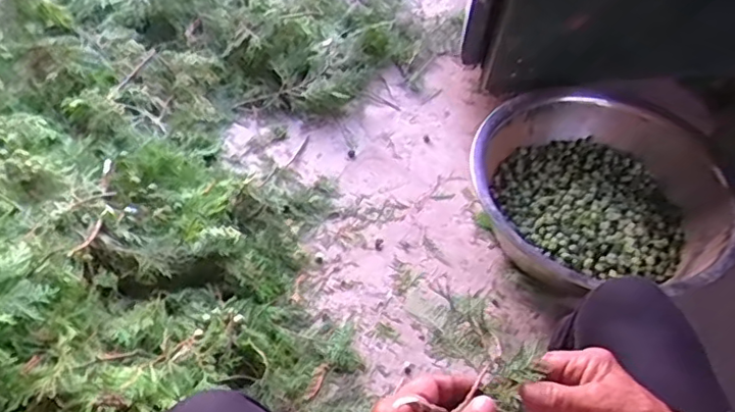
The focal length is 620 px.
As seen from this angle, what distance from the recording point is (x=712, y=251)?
41.60 inches

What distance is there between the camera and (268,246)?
1.068 meters

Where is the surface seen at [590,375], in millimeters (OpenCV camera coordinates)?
(168, 128, 470)

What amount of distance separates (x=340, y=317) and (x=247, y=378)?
7.87 inches

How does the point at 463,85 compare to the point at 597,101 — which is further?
the point at 463,85

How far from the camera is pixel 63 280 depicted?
81.6 centimetres

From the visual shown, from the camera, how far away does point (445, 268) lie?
3.668 feet

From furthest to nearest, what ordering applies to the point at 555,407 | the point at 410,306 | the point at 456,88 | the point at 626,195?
1. the point at 456,88
2. the point at 626,195
3. the point at 410,306
4. the point at 555,407

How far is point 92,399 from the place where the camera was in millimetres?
696

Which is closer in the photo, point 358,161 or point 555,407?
point 555,407

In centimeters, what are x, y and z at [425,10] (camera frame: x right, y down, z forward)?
(13.1, -44.6, 143.0)

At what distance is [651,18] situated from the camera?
1196 millimetres

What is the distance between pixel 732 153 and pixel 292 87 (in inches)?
37.52

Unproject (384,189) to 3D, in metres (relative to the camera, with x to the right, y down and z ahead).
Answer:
(0.032, -0.033, 1.210)

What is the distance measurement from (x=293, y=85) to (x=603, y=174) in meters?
0.638

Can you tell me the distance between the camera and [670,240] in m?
1.136

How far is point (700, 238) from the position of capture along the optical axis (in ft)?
3.655

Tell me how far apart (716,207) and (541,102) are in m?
0.355

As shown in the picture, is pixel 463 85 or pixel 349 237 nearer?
pixel 349 237

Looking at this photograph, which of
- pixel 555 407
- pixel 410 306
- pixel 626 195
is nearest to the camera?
pixel 555 407

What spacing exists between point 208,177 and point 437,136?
0.478m

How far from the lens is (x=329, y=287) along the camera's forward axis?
1.065 m

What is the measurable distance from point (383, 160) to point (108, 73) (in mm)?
568
